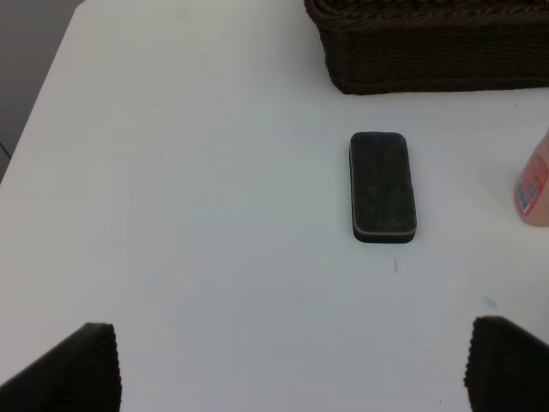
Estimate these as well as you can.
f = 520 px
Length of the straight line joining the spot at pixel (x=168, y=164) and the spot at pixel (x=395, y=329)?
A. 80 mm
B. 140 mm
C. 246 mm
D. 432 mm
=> C
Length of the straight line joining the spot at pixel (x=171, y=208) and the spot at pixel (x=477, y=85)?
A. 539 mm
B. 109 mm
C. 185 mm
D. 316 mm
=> D
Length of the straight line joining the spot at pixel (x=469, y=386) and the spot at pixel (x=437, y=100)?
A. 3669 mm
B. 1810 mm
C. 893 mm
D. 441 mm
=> D
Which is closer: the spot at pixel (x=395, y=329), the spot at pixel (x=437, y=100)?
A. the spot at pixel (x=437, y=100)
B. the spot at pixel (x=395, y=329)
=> B
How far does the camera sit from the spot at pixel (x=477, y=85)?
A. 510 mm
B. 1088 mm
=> A
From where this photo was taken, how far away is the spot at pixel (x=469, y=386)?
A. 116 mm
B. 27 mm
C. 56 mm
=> A
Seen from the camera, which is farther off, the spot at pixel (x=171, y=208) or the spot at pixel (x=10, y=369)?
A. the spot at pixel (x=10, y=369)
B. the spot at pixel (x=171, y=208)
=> B
